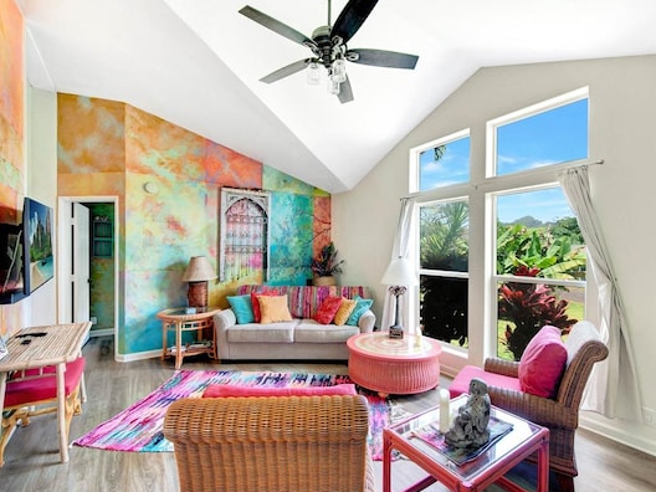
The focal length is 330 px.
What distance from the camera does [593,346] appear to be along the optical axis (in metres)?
1.71

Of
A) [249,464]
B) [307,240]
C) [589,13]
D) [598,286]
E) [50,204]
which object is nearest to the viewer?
[249,464]

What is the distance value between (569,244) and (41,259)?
4343 millimetres

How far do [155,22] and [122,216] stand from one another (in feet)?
7.77

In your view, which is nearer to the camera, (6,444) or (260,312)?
(6,444)

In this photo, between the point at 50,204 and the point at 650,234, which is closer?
the point at 650,234

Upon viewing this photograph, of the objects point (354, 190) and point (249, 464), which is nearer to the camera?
point (249, 464)

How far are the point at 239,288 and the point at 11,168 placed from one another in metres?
2.70

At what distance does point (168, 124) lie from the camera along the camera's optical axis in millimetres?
4521

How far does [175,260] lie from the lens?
14.9ft

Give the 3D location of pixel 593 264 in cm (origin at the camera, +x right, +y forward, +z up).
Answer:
(200, 233, -14)

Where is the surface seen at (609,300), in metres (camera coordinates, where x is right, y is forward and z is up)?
(2.03, 2.21, -0.39)

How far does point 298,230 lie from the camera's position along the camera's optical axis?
5348 millimetres

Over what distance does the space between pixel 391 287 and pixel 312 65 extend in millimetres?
2716

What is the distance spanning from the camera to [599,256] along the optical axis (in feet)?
7.49

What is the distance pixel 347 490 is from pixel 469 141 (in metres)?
3.34

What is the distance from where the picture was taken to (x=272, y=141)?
4.26 meters

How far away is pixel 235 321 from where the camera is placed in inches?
166

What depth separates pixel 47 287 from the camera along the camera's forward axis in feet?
13.6

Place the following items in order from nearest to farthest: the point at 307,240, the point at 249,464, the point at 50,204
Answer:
the point at 249,464, the point at 50,204, the point at 307,240

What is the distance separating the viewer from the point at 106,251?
214 inches

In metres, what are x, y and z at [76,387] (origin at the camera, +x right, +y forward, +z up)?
(-1.79, 2.44, -1.01)

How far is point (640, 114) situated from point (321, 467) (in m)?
2.95
